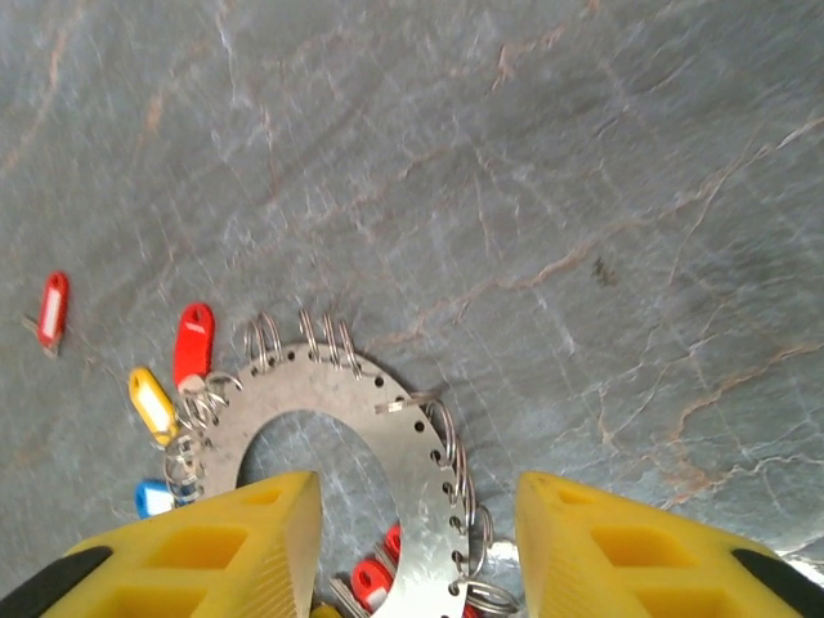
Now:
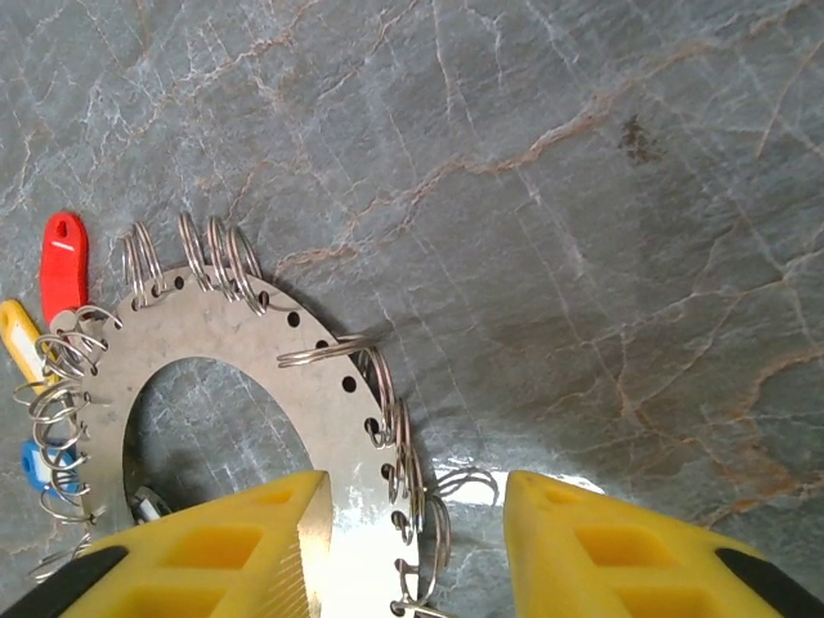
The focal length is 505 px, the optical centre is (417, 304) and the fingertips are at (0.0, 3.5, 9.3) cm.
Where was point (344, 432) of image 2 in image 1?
[415, 461]
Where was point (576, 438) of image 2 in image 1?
[574, 459]
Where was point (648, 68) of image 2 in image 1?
[605, 233]
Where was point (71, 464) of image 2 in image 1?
[190, 495]
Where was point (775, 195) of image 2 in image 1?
[681, 306]
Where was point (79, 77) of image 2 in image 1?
[220, 211]
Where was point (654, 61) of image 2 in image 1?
[609, 229]
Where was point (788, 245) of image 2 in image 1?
[690, 335]
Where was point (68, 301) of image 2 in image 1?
[196, 369]
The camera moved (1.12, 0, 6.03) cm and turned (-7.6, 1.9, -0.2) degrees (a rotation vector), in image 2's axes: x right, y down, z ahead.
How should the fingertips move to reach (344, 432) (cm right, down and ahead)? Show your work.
In image 1: (415, 461)
Lens distortion: small
Corrected for the turn = (415, 461) rotated by (7.6, -1.9, 0.2) degrees = (398, 390)
Disparity in x = 398 - 344 = 54 px
Pixels from centre = 398 - 417 = -19 px
Depth = (focal length · move right - pixels from centre · move ahead) / disparity = (505 · 1.12 - (-19) · 6.03) / 54 = (565.6 - (-114.57)) / 54 = 680.17 / 54 = 12.6 cm
Right of the camera = (x - centre x) · depth / focal length = (344 - 417) · 12.6 / 505 = -1.8 cm
Down from the camera = (y - centre y) · depth / focal length = (432 - 304) · 12.6 / 505 = 3.2 cm
Offset = (right, down, depth) - fingertips = (-1.8, 3.2, 12.6) - (0.0, 3.5, 9.3) = (-1.8, -0.3, 3.3) cm
Would the fingertips close on that exact spot? no
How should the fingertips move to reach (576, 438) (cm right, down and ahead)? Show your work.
In image 1: (574, 459)
Lens distortion: small
Corrected for the turn = (574, 459) rotated by (7.6, -1.9, 0.2) degrees = (551, 388)
Disparity in y = 388 - 438 = -50 px
Pixels from centre = 388 - 304 = 84 px
Depth = (focal length · move down - pixels from centre · move ahead) / disparity = (505 · 0 - 84 · 6.03) / (-50) = (0 - 506.52) / (-50) = -506.52 / (-50) = 10.1 cm
Right of the camera = (x - centre x) · depth / focal length = (576 - 417) · 10.1 / 505 = 3.2 cm
Down from the camera = (y - centre y) · depth / focal length = (438 - 304) · 10.1 / 505 = 2.7 cm
Offset = (right, down, depth) - fingertips = (3.2, 2.7, 10.1) - (0.0, 3.5, 9.3) = (3.2, -0.8, 0.8) cm
Would the fingertips close on that exact spot? maybe
